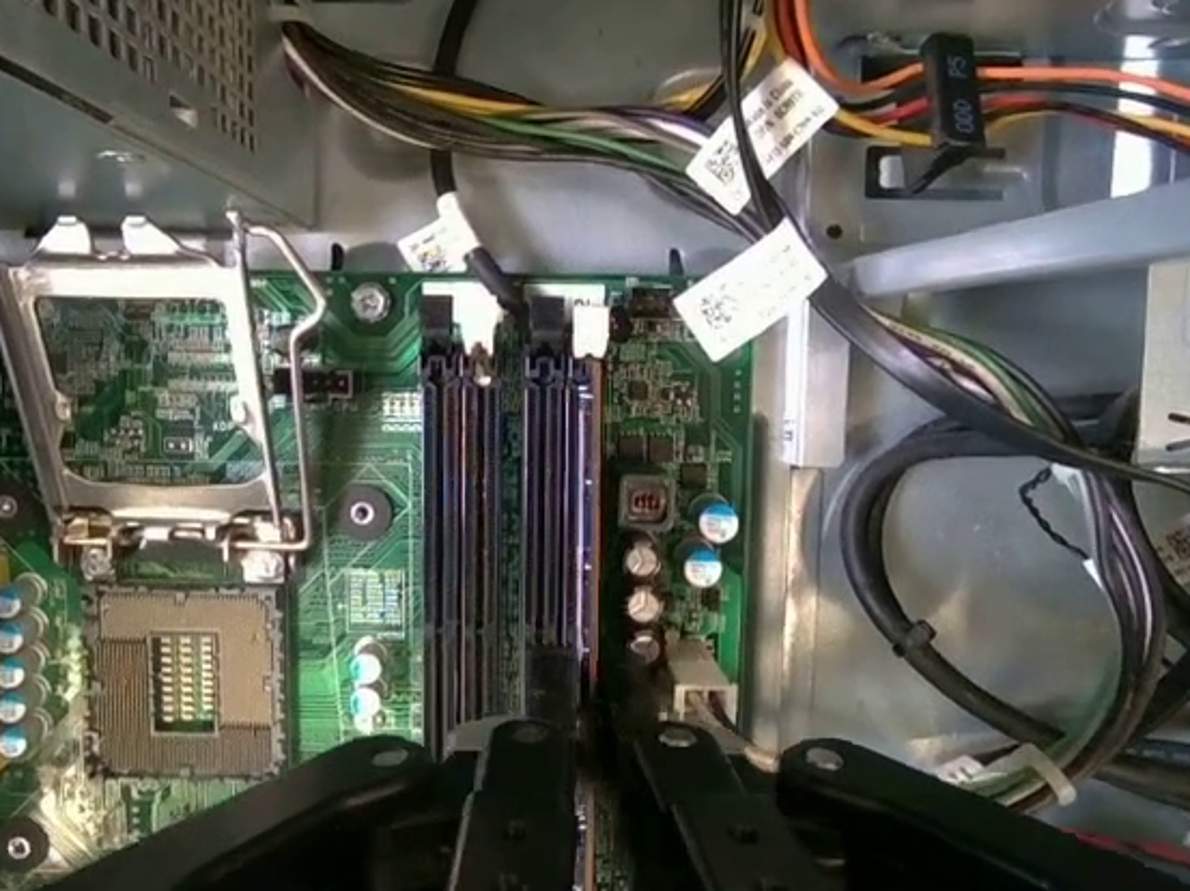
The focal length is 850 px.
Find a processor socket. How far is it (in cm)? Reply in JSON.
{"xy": [179, 683], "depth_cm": 18.0}
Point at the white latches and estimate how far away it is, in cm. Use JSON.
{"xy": [472, 326], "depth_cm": 15.8}
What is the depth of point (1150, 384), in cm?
13.3
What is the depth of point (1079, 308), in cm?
18.4
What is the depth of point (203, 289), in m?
0.15
